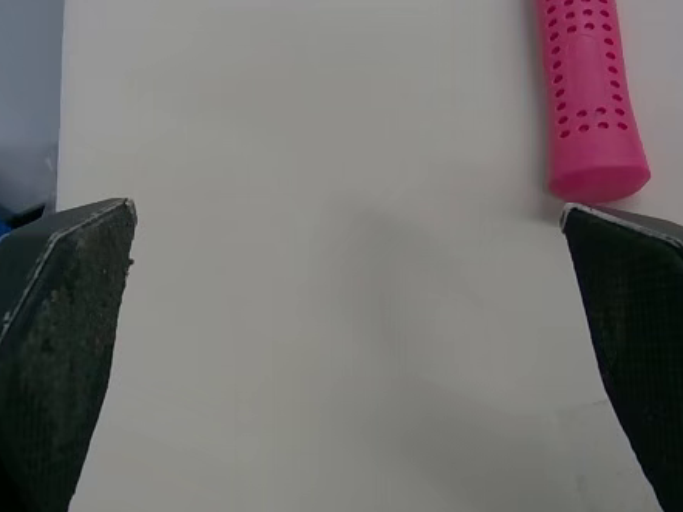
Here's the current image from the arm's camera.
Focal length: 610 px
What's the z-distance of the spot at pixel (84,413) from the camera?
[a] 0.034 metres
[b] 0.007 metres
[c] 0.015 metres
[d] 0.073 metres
d
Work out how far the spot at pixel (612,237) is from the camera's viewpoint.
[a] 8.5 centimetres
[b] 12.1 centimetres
a
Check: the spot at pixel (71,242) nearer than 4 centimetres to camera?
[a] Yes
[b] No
b
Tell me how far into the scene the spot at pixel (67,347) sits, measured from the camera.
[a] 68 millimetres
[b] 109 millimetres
a
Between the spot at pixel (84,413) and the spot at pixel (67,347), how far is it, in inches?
0.4 inches
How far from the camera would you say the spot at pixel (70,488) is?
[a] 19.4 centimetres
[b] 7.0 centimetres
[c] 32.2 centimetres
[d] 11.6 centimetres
b
